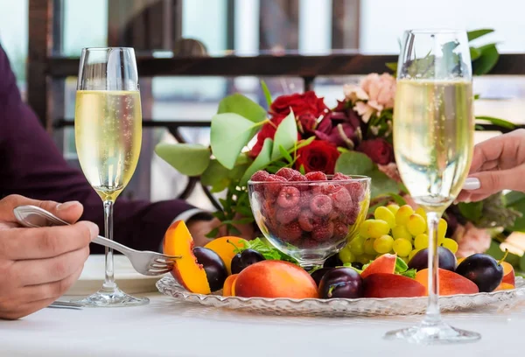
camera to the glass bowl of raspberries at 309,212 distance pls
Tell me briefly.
I'd estimate 1.075 m.
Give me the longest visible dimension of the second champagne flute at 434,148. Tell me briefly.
Roughly 0.229 m.
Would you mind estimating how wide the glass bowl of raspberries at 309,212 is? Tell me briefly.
Around 0.097 m across.
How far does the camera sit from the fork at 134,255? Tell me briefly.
It's 1.087 m away.
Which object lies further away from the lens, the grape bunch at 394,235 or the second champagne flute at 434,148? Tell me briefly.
The grape bunch is more distant.
